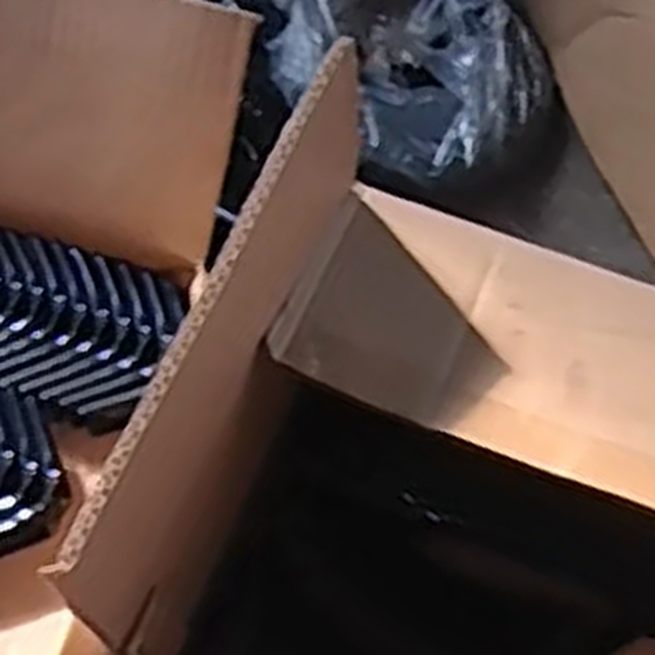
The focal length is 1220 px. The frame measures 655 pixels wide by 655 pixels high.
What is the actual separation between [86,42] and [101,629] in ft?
0.97

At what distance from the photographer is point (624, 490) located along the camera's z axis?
55.8cm

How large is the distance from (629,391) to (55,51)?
0.34 meters

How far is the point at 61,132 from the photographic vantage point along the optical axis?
0.66 meters

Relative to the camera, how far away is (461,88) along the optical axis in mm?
807

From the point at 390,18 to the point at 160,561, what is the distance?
0.49 metres

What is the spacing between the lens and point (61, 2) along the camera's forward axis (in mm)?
635

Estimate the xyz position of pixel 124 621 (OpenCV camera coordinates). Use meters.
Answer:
(-0.087, 0.126, 0.552)

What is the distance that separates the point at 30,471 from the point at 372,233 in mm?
210

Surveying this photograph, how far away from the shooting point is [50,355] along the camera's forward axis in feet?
2.18

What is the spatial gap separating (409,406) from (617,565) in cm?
19.9

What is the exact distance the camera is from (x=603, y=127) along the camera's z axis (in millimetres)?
817

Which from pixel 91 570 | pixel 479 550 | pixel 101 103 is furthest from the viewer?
pixel 479 550

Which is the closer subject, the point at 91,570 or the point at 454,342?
the point at 91,570

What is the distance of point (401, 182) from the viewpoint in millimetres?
808

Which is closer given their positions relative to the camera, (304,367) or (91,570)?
(91,570)

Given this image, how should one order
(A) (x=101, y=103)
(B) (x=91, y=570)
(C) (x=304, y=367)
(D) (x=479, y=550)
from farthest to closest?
1. (D) (x=479, y=550)
2. (A) (x=101, y=103)
3. (C) (x=304, y=367)
4. (B) (x=91, y=570)

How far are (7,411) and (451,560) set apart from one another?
0.26 metres

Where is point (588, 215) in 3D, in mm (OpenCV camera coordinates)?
(176, -76, 811)

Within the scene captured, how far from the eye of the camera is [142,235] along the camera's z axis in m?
0.65

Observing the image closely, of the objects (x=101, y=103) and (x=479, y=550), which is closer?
(x=101, y=103)

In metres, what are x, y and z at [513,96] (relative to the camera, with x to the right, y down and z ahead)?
(0.129, -0.160, 0.831)

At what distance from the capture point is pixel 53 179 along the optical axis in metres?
0.67
